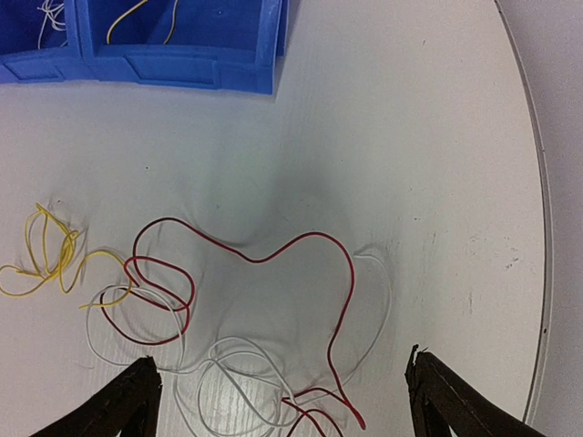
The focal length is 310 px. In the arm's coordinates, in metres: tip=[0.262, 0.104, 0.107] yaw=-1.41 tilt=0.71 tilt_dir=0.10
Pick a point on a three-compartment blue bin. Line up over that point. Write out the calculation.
Three-compartment blue bin: pixel (197, 38)
Going straight down, the gripper lands at: (275, 335)
Offset right in the picture ≈ -0.072 m
Offset up in the picture ≈ 0.257 m
Picture right, in the arm's axes = (cos(yaw), sin(yaw)) = (cos(-1.41), sin(-1.41)) = (0.160, -0.987)
Picture up, in the arm's axes = (-sin(yaw), cos(yaw)) = (0.987, 0.160)
Move = offset right · picture right + offset up · picture up = -0.072 · (0.160, -0.987) + 0.257 · (0.987, 0.160) = (0.242, 0.112) m
Target = tip + move = (0.262, 0.104) + (0.242, 0.112) = (0.504, 0.216) m
Distance to move = √(0.242² + 0.112²) = 0.267 m
Lined up to begin with (within 0.02 m)? 0.267 ≥ 0.02, so no
